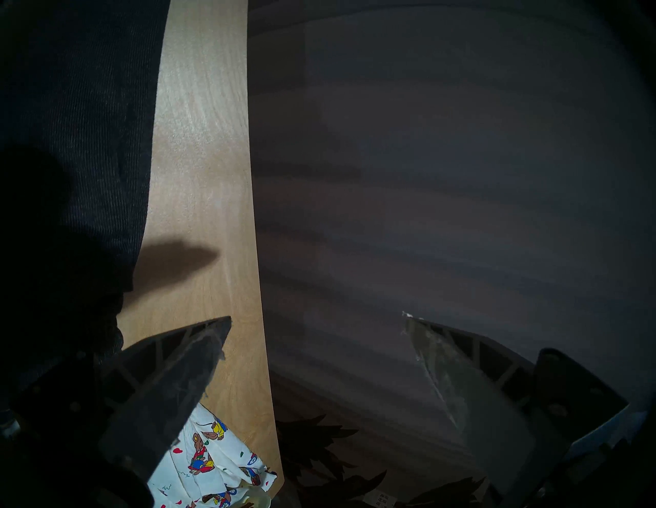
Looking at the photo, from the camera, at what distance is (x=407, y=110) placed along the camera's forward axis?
23.65 inches

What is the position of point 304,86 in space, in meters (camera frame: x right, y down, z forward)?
(-0.055, -0.493, 0.700)

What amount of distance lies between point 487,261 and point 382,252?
0.290 meters

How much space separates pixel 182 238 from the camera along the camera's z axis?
0.664 feet

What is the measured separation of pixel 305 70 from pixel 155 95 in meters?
0.687

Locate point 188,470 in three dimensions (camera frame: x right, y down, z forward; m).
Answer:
(-0.132, 0.216, 0.201)

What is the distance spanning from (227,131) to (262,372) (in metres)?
0.316

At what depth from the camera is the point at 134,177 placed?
0.460 ft

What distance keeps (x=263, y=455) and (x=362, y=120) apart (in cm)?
81.2

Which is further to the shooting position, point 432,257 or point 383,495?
point 383,495

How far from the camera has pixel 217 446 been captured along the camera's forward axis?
0.894 ft

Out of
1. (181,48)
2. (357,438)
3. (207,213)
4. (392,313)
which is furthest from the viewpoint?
(357,438)

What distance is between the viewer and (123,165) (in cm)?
13.0

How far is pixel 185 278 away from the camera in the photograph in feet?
0.699

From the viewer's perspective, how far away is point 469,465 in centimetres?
87.5

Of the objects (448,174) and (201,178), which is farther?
(448,174)

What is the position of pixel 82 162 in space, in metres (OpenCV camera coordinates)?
(-0.126, -0.047, 0.107)

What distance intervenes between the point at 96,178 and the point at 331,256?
0.779 m

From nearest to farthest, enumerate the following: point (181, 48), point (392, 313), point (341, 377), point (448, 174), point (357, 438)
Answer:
point (181, 48), point (448, 174), point (392, 313), point (341, 377), point (357, 438)

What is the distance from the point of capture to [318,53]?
25.15 inches

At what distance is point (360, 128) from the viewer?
0.673 meters

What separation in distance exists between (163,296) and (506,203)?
71.2cm

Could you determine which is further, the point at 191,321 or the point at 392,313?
the point at 392,313
